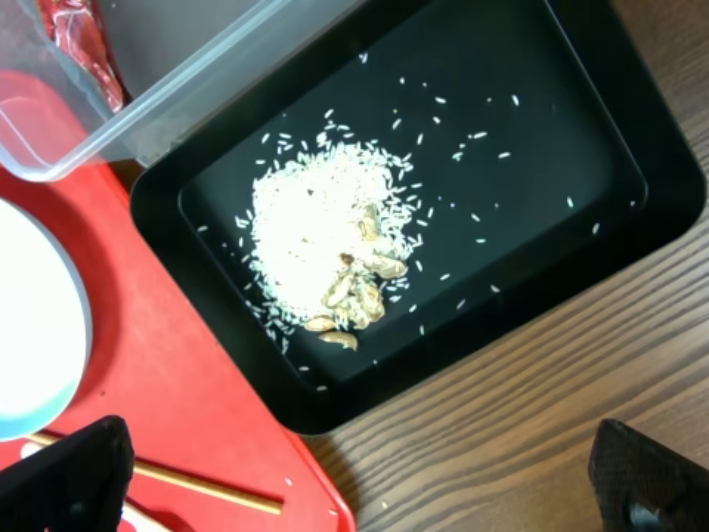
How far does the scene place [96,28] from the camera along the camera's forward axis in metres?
0.275

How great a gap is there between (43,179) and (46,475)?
176mm

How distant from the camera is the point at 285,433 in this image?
1.103ft

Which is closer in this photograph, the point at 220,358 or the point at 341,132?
the point at 341,132

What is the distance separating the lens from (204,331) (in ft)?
1.077

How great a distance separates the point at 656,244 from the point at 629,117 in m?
0.070

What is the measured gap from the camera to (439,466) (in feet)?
1.090

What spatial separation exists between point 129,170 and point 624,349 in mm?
333

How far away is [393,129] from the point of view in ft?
0.925

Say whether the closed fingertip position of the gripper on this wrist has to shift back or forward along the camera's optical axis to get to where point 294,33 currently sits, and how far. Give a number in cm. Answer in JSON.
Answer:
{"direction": "forward", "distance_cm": 12.9}

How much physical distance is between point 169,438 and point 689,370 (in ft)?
1.166

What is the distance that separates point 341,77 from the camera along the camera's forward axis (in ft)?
0.915

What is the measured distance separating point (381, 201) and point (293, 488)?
0.217 m

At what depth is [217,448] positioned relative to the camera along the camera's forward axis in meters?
0.347

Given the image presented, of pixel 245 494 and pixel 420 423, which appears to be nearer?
pixel 420 423

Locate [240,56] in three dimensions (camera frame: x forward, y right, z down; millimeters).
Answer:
(209, -50, -91)

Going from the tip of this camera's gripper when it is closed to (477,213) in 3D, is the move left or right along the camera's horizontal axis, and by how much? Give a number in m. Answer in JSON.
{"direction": "right", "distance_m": 0.074}

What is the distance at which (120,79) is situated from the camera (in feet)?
0.948

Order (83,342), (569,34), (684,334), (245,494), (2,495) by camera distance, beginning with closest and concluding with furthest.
(2,495), (569,34), (684,334), (83,342), (245,494)

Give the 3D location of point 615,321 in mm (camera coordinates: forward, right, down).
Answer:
(296, 163, 35)

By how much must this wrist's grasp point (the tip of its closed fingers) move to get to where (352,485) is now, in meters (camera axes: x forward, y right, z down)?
(0.249, -0.002, 0.123)

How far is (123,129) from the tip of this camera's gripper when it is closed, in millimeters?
169

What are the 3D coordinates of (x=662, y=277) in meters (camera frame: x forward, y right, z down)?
(0.287, 0.187, 0.007)

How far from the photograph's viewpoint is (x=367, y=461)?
0.338 metres

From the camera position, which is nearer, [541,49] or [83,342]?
[541,49]

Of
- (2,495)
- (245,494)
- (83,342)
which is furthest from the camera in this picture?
(245,494)

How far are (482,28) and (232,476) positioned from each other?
33.9cm
